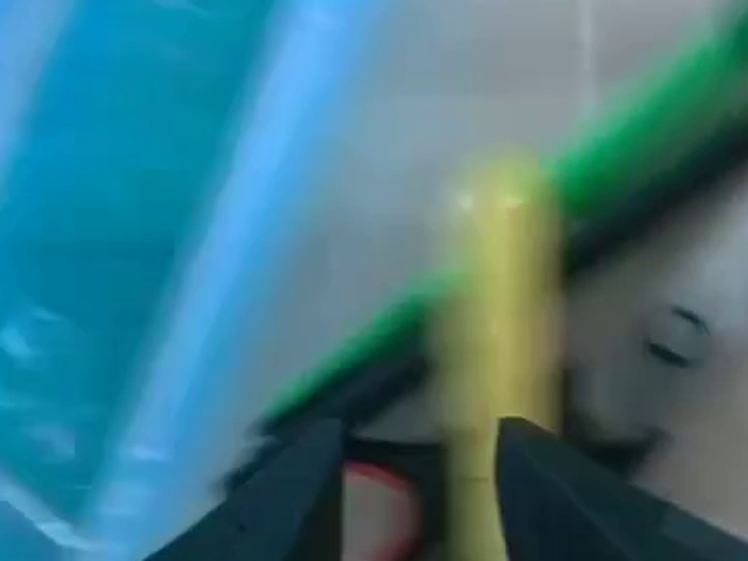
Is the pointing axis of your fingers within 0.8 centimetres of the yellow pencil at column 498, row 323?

nope

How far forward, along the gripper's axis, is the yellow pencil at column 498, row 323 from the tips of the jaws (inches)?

Around 1.1 inches to go.

